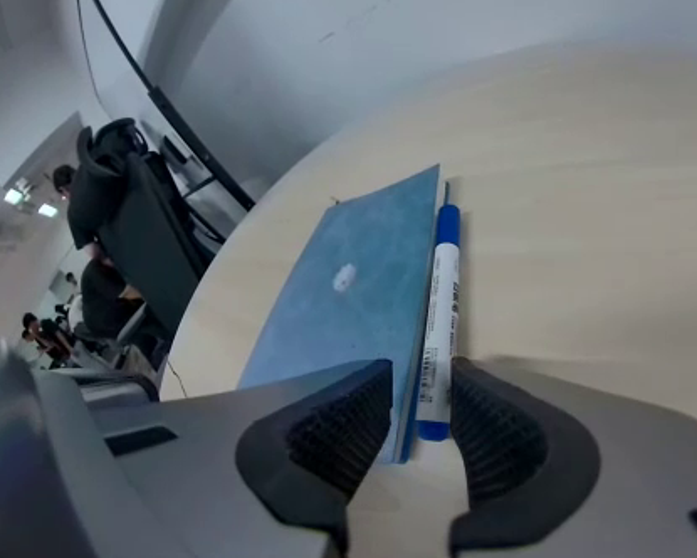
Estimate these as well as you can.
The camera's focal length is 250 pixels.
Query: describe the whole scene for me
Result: A gripper with two black ribbed fingers is reaching over a pale wooden table, where a blue notebook lies beside a white marker with blue ends. The view is tilted, and there's a plain pale wall behind the table. People are sitting in the blurry background on the left.
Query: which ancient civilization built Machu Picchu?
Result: The Inca built Machu Picchu in the 15th century.
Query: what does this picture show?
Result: It shows a two-fingered gripper close to a blue notebook and a white and blue marker on a light wood table.
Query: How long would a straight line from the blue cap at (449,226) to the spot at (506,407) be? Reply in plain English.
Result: ~0.123 m
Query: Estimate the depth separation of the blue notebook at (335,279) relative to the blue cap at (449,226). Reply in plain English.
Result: About 0.049 m further away.
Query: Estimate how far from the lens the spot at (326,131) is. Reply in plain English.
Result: Looks like 0.961 m.
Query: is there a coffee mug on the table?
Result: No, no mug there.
